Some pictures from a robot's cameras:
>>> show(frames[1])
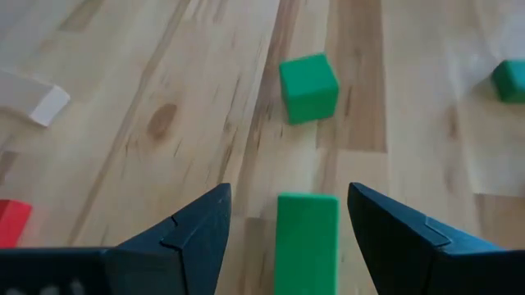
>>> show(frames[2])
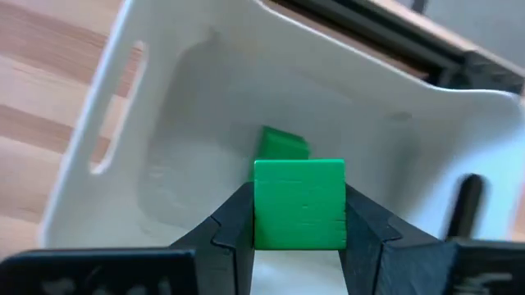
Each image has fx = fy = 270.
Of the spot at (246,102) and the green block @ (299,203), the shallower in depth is the green block @ (299,203).
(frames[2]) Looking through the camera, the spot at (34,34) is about 6.2 in away.
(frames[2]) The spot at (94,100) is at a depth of 3.6 in.
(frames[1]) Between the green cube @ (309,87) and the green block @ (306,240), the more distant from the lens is the green cube.
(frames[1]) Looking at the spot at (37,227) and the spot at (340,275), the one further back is the spot at (37,227).
